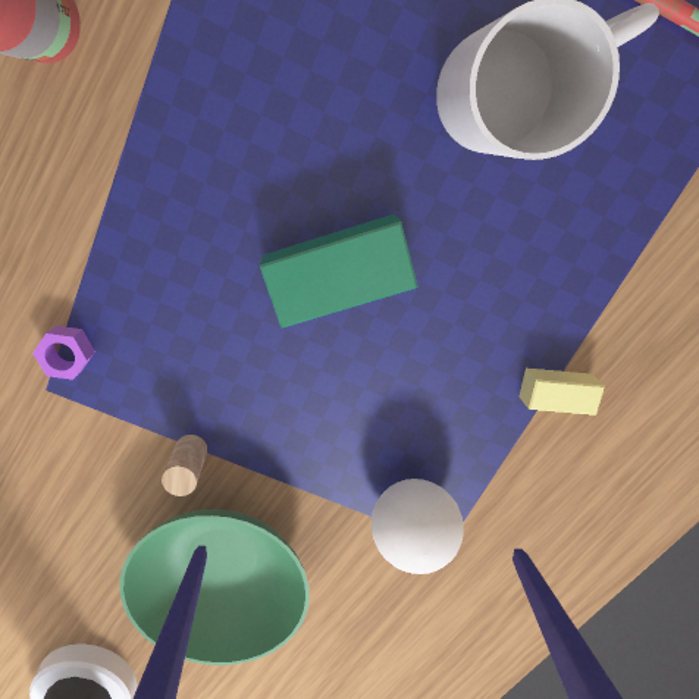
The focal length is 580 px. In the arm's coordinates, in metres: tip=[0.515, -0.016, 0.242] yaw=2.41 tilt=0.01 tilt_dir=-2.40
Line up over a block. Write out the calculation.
Block: at (338, 270)
Spot straight below the gripper: (327, 267)
Gap right in the picture ≈ 0.008 m
Gap up in the picture ≈ -0.003 m
Picture right, in the arm's axes = (cos(yaw), sin(yaw)) = (cos(2.41), sin(2.41)) = (-0.744, 0.668)
Picture up, in the arm's axes = (-sin(yaw), cos(yaw)) = (-0.668, -0.744)
Move = gap right × picture right + gap up × picture up = 0.008 × (-0.744, 0.668) + (-0.003) × (-0.668, -0.744) = (-0.004, 0.008) m
Goal = tip + move = (0.515, -0.016) + (-0.004, 0.008) = (0.511, -0.008) m
Length of the move = √((-0.004)² + 0.008²) = 0.009 m
Already lined up (within 0.02 m)? 0.009 < 0.02, so yes
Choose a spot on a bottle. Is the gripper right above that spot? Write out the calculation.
Bottle: at (9, 22)
Spot straight below the gripper: (327, 267)
Gap right in the picture ≈ -0.155 m
Gap up in the picture ≈ 0.127 m
Picture right, in the arm's axes = (cos(yaw), sin(yaw)) = (cos(2.41), sin(2.41)) = (-0.744, 0.668)
Picture up, in the arm's axes = (-sin(yaw), cos(yaw)) = (-0.668, -0.744)
Move = gap right × picture right + gap up × picture up = -0.155 × (-0.744, 0.668) + 0.127 × (-0.668, -0.744) = (0.030, -0.198) m
Goal = tip + move = (0.515, -0.016) + (0.030, -0.198) = (0.545, -0.214) m
Length of the move = √(0.030² + (-0.198)²) = 0.200 m
Lined up (within 0.02 m)? 0.200 ≥ 0.02, so no
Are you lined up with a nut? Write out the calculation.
Nut: at (58, 363)
Spot straight below the gripper: (327, 267)
Gap right in the picture ≈ -0.189 m
Gap up in the picture ≈ -0.077 m
Picture right, in the arm's axes = (cos(yaw), sin(yaw)) = (cos(2.41), sin(2.41)) = (-0.744, 0.668)
Picture up, in the arm's axes = (-sin(yaw), cos(yaw)) = (-0.668, -0.744)
Move = gap right × picture right + gap up × picture up = -0.189 × (-0.744, 0.668) + (-0.077) × (-0.668, -0.744) = (0.192, -0.069) m
Goal = tip + move = (0.515, -0.016) + (0.192, -0.069) = (0.707, -0.085) m
Length of the move = √(0.192² + (-0.069)²) = 0.204 m
Lined up (within 0.02 m)? 0.204 ≥ 0.02, so no
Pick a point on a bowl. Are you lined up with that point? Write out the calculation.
Bowl: at (234, 589)
Spot straight below the gripper: (327, 267)
Gap right in the picture ≈ -0.072 m
Gap up in the picture ≈ -0.284 m
Picture right, in the arm's axes = (cos(yaw), sin(yaw)) = (cos(2.41), sin(2.41)) = (-0.744, 0.668)
Picture up, in the arm's axes = (-sin(yaw), cos(yaw)) = (-0.668, -0.744)
Move = gap right × picture right + gap up × picture up = -0.072 × (-0.744, 0.668) + (-0.284) × (-0.668, -0.744) = (0.243, 0.163) m
Goal = tip + move = (0.515, -0.016) + (0.243, 0.163) = (0.758, 0.147) m
Length of the move = √(0.243² + 0.163²) = 0.293 m
Lined up (within 0.02 m)? 0.293 ≥ 0.02, so no
